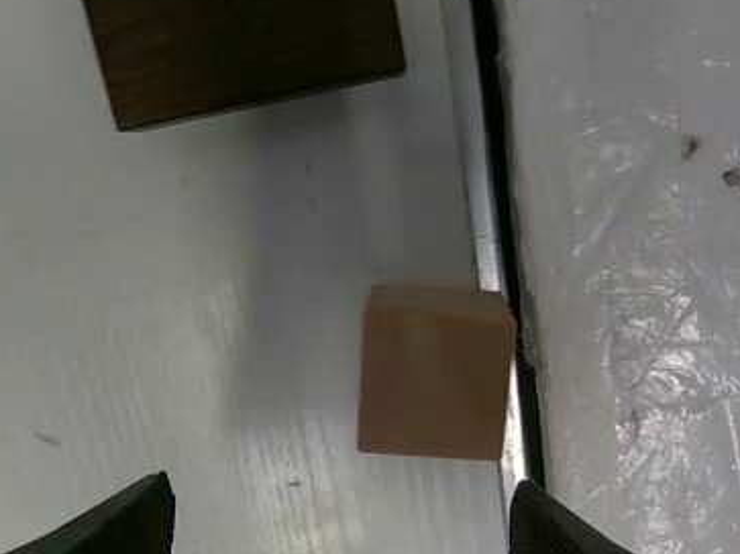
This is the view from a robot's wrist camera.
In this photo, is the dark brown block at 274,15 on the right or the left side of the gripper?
left
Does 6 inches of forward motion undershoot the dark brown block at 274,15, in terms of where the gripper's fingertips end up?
no
